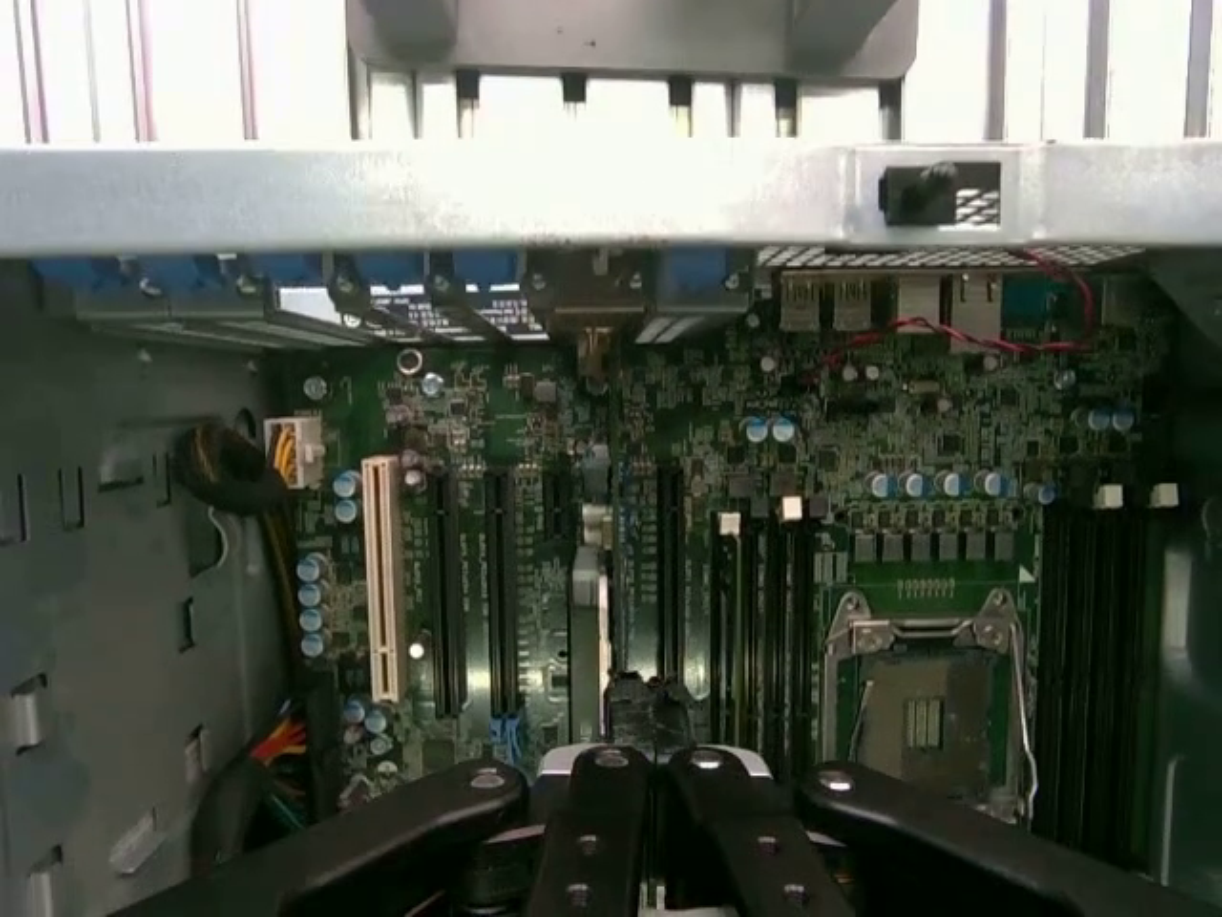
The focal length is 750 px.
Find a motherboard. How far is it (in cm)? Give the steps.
Location: (757, 533)
Opposite edges: (296, 537), (1045, 546)
Size in the image = sqrt((1045 - 296)**2 + (546 - 537)**2) = 749 px
True size ~ 27.5 cm
Depth = focal length * true size / size in the image = 750 * 27.5 / 749 = 27.5 cm
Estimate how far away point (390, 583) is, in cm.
26.2
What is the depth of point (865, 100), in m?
0.28
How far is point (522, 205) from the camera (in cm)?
11.7
